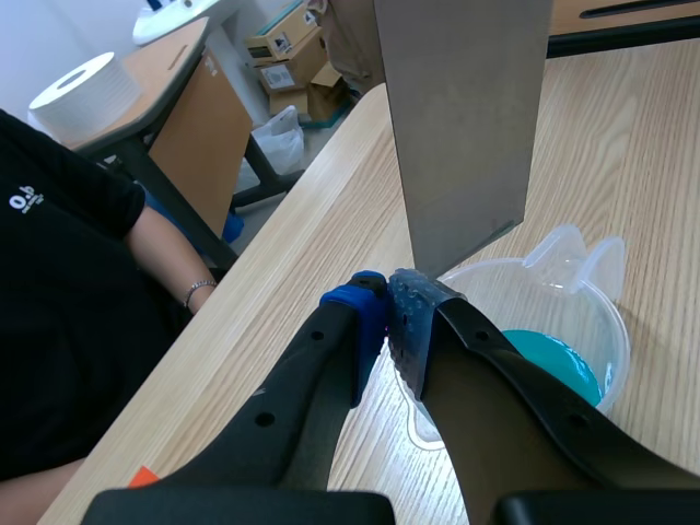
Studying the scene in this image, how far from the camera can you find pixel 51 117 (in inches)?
36.83

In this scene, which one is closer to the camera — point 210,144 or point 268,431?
point 268,431

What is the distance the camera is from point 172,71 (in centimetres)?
108.5

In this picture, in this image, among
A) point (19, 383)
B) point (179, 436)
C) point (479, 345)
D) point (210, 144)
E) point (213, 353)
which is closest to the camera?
point (479, 345)

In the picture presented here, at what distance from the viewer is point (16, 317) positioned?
1.496 feet

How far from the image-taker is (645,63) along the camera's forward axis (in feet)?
1.295

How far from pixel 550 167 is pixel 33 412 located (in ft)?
1.873

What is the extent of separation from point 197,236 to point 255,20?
4.081 ft

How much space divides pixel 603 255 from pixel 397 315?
0.420 ft

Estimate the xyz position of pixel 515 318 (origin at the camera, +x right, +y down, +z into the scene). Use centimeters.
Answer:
(8.8, 2.6, 23.1)

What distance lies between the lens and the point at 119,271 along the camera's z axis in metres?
0.558

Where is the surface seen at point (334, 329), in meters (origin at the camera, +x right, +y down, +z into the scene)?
(-0.004, 0.013, 0.094)

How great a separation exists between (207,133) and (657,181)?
1176mm

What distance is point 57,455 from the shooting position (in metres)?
0.470

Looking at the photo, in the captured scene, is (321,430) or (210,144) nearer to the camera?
(321,430)

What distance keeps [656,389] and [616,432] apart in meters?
0.202

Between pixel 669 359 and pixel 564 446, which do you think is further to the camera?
pixel 669 359

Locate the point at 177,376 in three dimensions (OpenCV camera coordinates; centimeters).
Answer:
(-15.1, 9.1, 36.8)

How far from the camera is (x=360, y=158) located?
0.479 m

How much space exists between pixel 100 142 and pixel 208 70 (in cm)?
51.6

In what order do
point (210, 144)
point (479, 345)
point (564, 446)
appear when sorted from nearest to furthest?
point (564, 446) → point (479, 345) → point (210, 144)

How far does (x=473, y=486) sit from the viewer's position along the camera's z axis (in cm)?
9.0

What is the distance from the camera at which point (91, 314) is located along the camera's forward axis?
511 mm
